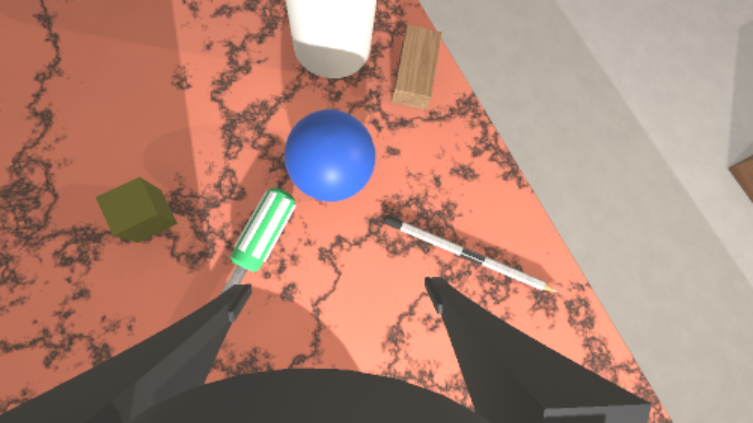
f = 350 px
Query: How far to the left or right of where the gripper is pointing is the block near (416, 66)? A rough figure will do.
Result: 6 cm right
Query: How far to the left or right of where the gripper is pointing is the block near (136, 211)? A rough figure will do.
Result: 14 cm left
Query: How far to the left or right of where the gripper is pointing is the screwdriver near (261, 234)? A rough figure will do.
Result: 6 cm left
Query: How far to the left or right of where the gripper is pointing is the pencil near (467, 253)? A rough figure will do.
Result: 10 cm right
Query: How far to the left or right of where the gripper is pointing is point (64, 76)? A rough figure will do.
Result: 23 cm left
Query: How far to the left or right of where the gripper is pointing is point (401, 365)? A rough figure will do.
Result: 4 cm right
